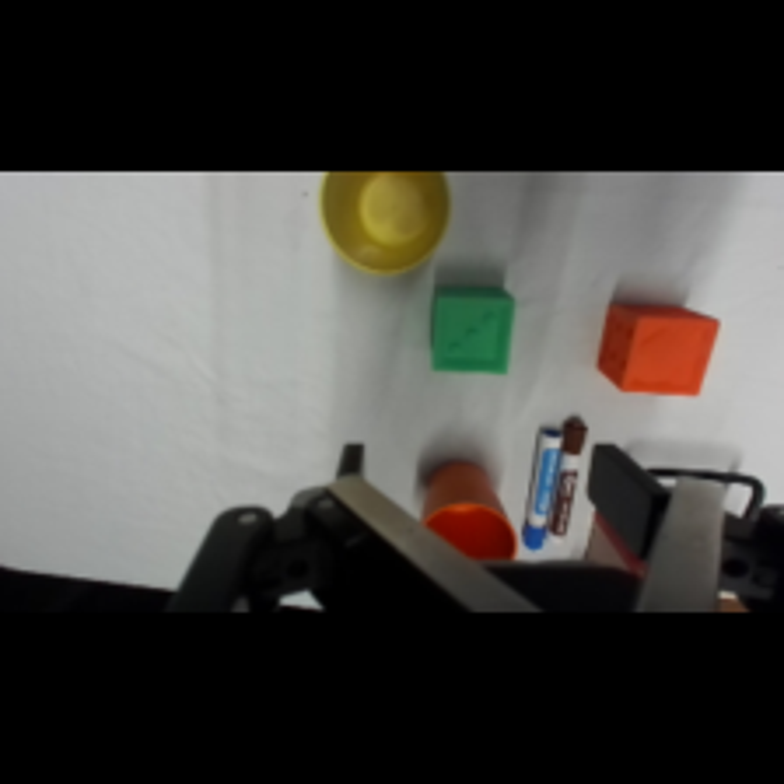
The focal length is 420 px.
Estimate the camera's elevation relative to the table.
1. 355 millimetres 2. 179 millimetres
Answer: 1
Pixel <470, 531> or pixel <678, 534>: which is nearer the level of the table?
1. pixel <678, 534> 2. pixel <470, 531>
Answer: 2
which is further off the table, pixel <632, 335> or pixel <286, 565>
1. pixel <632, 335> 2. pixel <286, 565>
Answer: 2
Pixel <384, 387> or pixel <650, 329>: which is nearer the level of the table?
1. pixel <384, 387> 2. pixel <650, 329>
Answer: 1
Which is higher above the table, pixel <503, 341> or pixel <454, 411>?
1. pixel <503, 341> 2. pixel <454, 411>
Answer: 1
